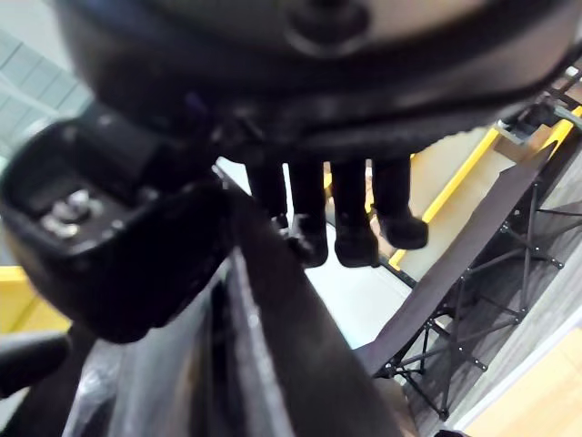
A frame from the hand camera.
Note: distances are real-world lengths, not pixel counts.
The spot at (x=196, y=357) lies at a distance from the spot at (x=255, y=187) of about 57 mm.
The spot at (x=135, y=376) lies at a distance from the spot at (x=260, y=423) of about 41 mm.
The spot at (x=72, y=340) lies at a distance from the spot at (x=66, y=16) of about 91 mm.
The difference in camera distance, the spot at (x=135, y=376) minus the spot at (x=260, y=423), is 22 mm.
